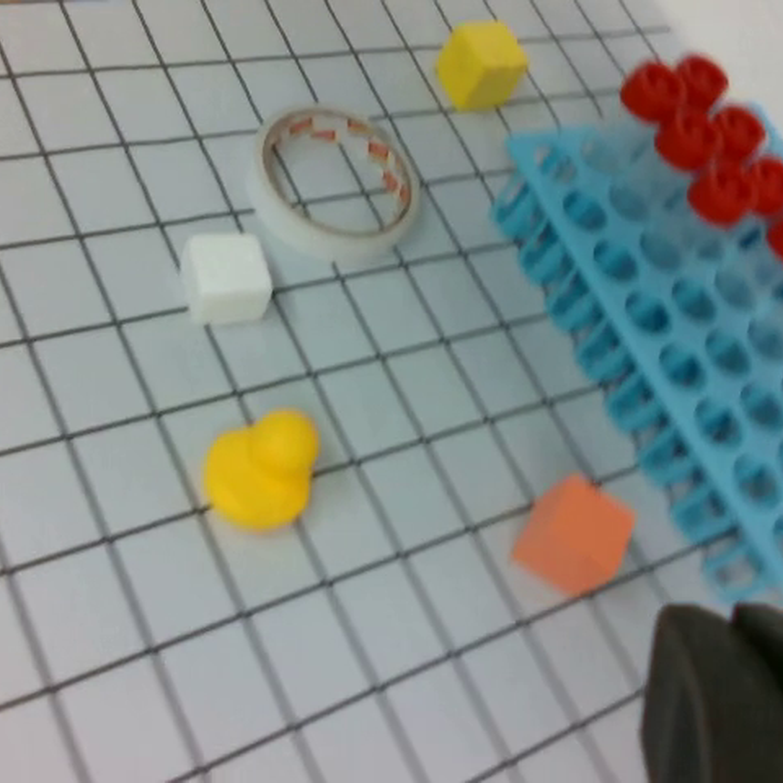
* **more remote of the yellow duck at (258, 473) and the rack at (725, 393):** The rack
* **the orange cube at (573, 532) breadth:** 4.6 cm
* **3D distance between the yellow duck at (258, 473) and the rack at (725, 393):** 23.5 cm
